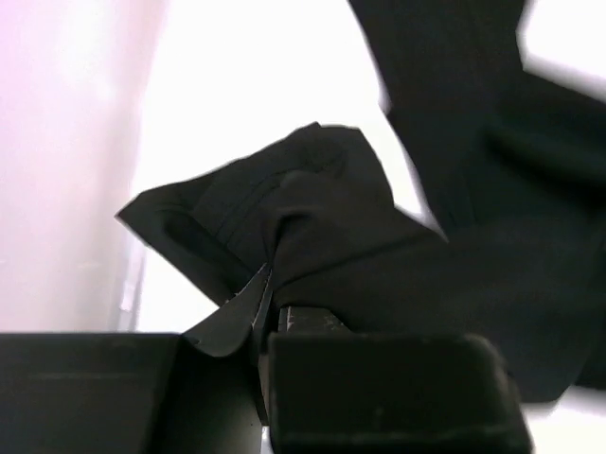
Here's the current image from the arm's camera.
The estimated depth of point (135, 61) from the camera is 44.8 centimeters.
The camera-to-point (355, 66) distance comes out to 39.3 centimeters.
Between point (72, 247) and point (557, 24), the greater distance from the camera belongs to point (72, 247).
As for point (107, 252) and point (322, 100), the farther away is point (107, 252).
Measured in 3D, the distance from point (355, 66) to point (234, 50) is 14.0 centimeters.
